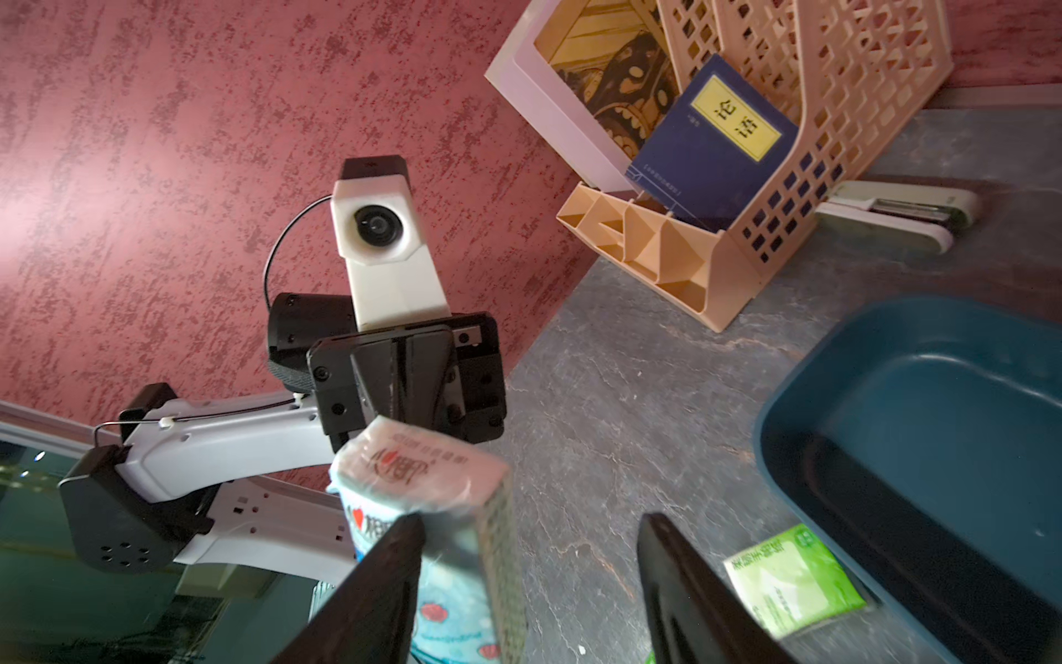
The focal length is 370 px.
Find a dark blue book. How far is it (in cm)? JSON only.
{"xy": [720, 144], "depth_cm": 39.4}
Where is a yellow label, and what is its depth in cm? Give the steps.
Position in the image: (717, 102)
Opposite edges: (702, 89), (769, 149)
Span in the image = sqrt((769 - 702)^2 + (149 - 89)^2) = 90 px
True span ≈ 9.1 cm
Depth = focal length * true span / span in the image = 370 * 9.1 / 90 = 37.4 cm
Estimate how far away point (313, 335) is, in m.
0.25
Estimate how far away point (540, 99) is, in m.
0.44
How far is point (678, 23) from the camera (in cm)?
41.7
